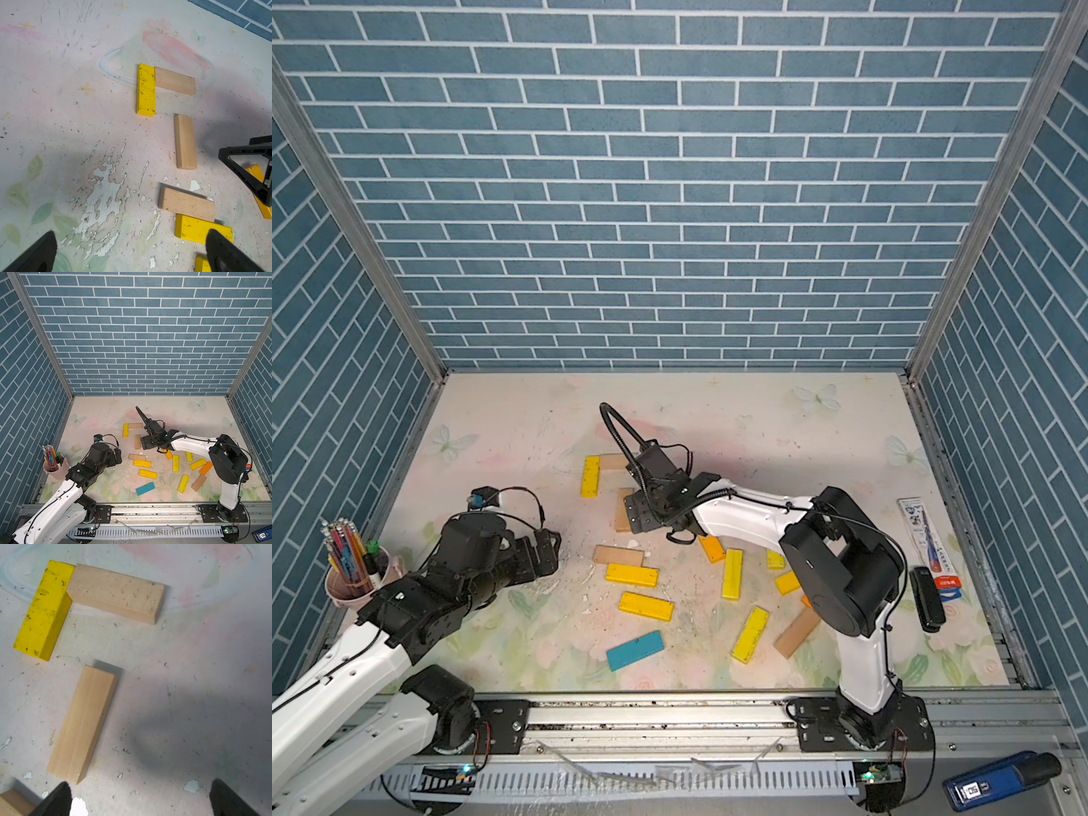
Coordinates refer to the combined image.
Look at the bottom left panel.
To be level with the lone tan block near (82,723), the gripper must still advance 2.2 in.
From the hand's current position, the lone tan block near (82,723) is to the left.
